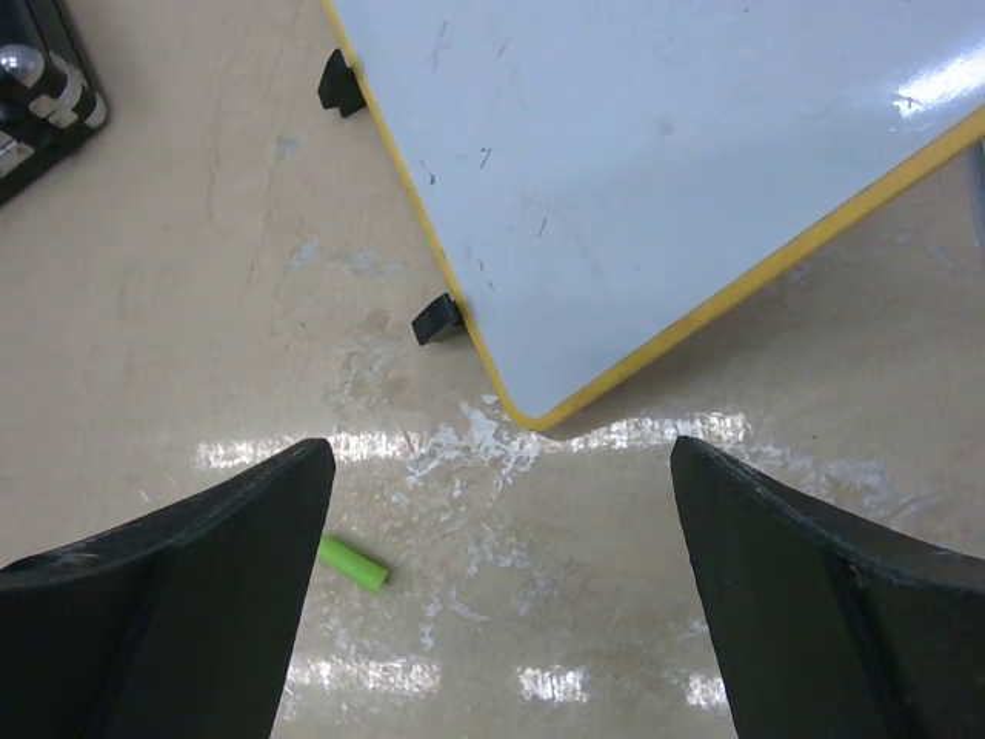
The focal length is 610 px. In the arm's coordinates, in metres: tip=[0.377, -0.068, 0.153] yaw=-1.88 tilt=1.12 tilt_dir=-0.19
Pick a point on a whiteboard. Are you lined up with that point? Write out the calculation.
Whiteboard: pixel (610, 157)
Going straight down, the gripper lands at: (574, 482)
Error right in the image ≈ 0.028 m
Error up in the image ≈ 0.107 m
Image right, in the arm's axes = (cos(yaw), sin(yaw)) = (cos(-1.88), sin(-1.88)) = (-0.304, -0.953)
Image up, in the arm's axes = (-sin(yaw), cos(yaw)) = (0.953, -0.304)
Move = error right × image right + error up × image up = 0.028 × (-0.304, -0.953) + 0.107 × (0.953, -0.304) = (0.093, -0.059) m
Goal = tip + move = (0.377, -0.068) + (0.093, -0.059) = (0.470, -0.127) m
Distance to move = √(0.093² + (-0.059)²) = 0.110 m
Lined up (within 0.02 m)? 0.110 ≥ 0.02, so no
